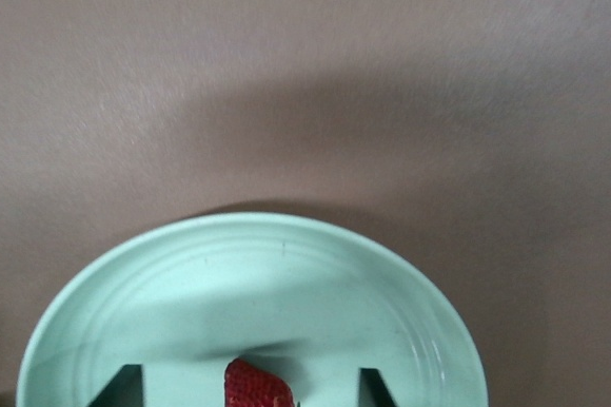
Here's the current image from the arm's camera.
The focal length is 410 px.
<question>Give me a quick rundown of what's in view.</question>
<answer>A pale mint-green plate sits on a plain brown surface, with a red strawberry on it that's partly cut off by the bottom of the frame. Two dark gripper fingertips show at the bottom edge, one on either side of the strawberry. The rest of the surface is empty apart from soft shadows.</answer>
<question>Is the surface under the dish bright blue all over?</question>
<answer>No, the surface is brown.</answer>
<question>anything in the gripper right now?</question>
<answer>No, nothing held.</answer>
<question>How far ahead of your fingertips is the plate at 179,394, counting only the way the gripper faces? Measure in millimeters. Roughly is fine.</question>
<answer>27 mm</answer>
